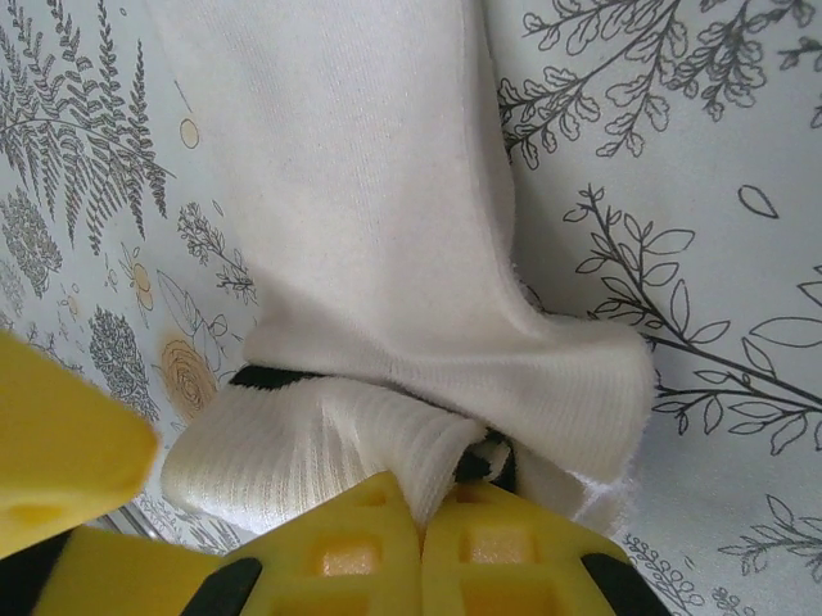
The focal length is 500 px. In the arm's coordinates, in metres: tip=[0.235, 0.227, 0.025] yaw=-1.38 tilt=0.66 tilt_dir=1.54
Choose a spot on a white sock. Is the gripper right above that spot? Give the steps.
White sock: pixel (373, 231)
Spot straight below the gripper: (470, 453)
Error right in the image ≈ -0.017 m
Error up in the image ≈ 0.047 m
Image right, in the arm's axes = (cos(yaw), sin(yaw)) = (cos(-1.38), sin(-1.38)) = (0.190, -0.982)
Image up, in the arm's axes = (-sin(yaw), cos(yaw)) = (0.982, 0.190)
Move = error right · image right + error up · image up = -0.017 · (0.190, -0.982) + 0.047 · (0.982, 0.190) = (0.043, 0.026) m
Goal = tip + move = (0.235, 0.227) + (0.043, 0.026) = (0.278, 0.253) m
Length of the move = √(0.043² + 0.026²) = 0.050 m
Lined up (within 0.02 m)? 0.050 ≥ 0.02, so no
